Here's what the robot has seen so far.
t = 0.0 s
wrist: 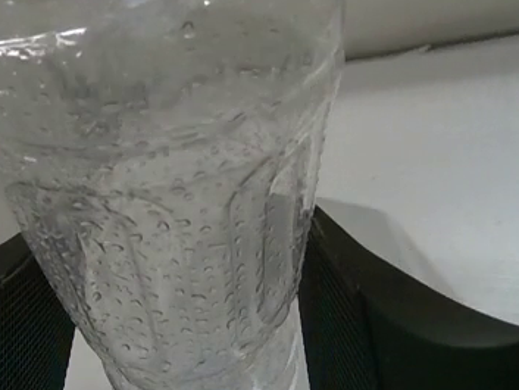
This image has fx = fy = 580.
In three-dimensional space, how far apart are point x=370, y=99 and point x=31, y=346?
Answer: 68.3 centimetres
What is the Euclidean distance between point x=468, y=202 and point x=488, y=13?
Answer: 21.4 centimetres
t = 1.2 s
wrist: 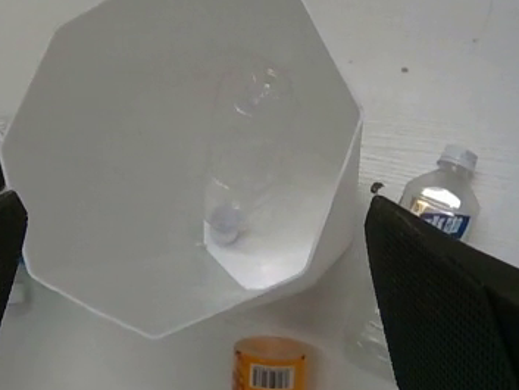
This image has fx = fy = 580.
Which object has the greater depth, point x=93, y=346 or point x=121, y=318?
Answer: point x=93, y=346
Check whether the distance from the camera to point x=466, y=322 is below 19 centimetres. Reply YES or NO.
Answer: YES
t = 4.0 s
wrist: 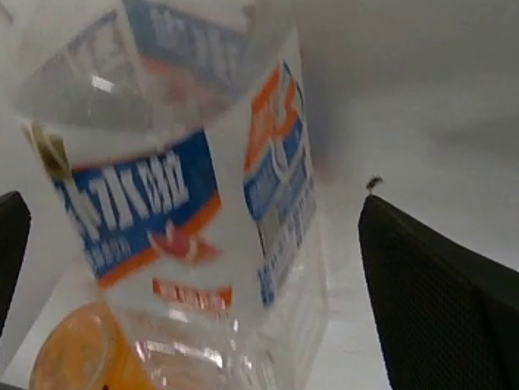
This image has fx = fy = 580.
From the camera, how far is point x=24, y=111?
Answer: 13.2 centimetres
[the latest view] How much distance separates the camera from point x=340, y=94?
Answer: 17.2 centimetres
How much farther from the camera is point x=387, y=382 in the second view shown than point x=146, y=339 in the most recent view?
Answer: 35.7 centimetres
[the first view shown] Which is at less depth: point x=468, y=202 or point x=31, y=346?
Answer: point x=31, y=346
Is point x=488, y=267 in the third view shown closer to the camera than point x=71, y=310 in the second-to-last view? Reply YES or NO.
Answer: YES
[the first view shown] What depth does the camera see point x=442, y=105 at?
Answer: 68.3 centimetres
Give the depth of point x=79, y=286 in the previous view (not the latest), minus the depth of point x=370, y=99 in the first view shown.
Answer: -40.3 centimetres
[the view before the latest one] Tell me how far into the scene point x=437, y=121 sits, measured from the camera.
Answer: 57.2 centimetres
